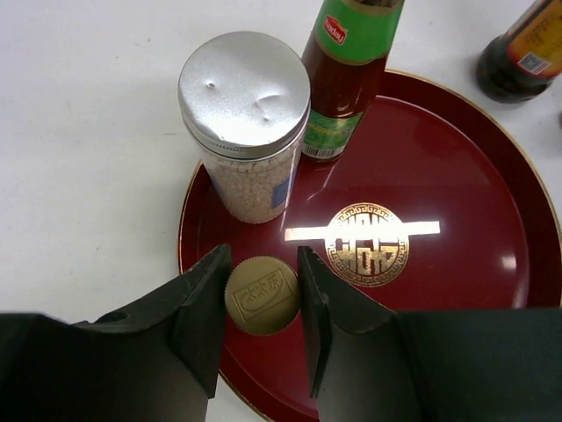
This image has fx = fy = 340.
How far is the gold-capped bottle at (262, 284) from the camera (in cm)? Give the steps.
Physical span ≈ 2.8 cm
Edges: (262, 256), (262, 335)
Span in pixels = 335 - 256 = 79 px
Distance = focal length × physical span / span in pixels = 340 × 2.8 / 79 = 12.1 cm
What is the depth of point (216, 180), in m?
0.200
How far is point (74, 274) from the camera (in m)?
0.274
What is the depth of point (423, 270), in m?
0.284
